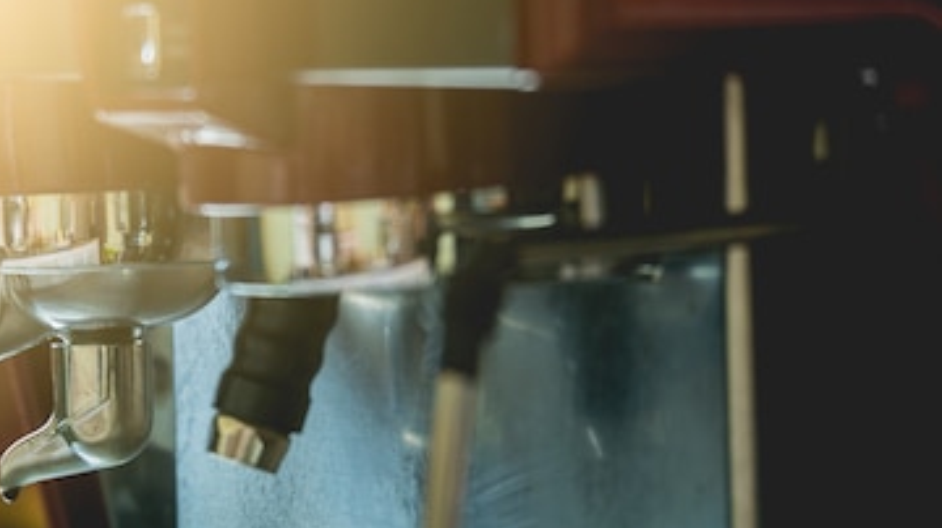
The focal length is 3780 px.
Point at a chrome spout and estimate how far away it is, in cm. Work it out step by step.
Position in the image: (87, 411)
Edge pixels: (11, 500), (142, 338)
Size in the image = √((142 − 11)² + (500 − 338)²) = 208 px
True size ≈ 5.3 cm
Depth = focal length × true size / size in the image = 3780 × 5.3 / 208 = 96.3 cm
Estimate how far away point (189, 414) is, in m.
1.084
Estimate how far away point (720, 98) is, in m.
0.840
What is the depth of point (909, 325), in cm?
85.4
